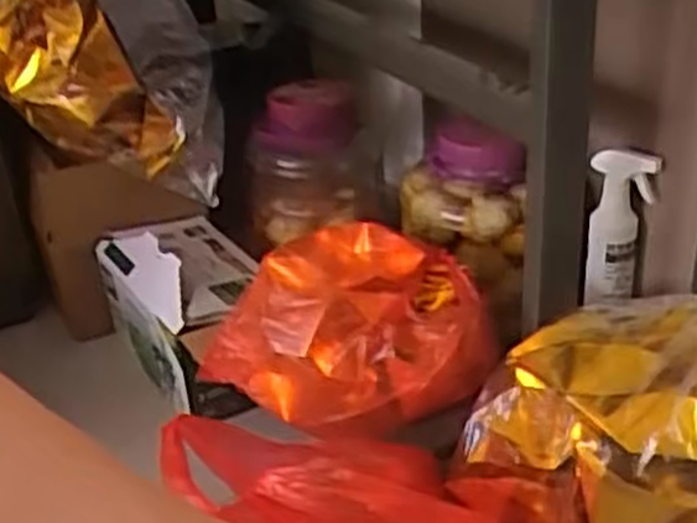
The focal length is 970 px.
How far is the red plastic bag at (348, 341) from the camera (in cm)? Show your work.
Endpoints: (204, 350), (498, 350)
Actual span ≈ 32.3 cm
Span in the image = 498 - 204 = 294 px
Distance = focal length * actual span / span in the image = 970 * 32.3 / 294 = 106.6 cm
